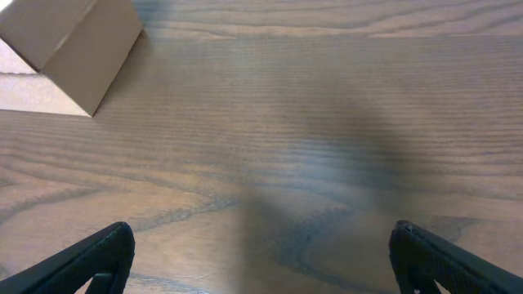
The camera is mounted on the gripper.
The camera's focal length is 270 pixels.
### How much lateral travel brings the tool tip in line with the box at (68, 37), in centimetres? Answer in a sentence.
To be in line with the box at (68, 37), the fingertips should slide 15.7 centimetres left.

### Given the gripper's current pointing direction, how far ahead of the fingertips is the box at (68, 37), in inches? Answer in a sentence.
The gripper's remaining advance to be level with the box at (68, 37) is 6.3 inches.

